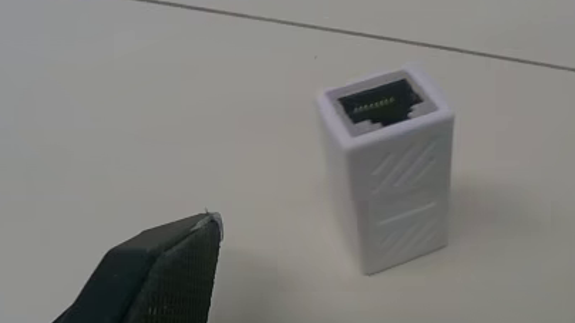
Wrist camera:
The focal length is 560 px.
(1) How wide should I open the fingers to get around the coupler at [389, 170], in inches? Tell me briefly.
Solution: Approximately 0.8 inches.
(2) How far into the scene is the coupler at [389, 170], counting from the camera, in inches? Tell me briefly.
Solution: About 3.8 inches from the camera.
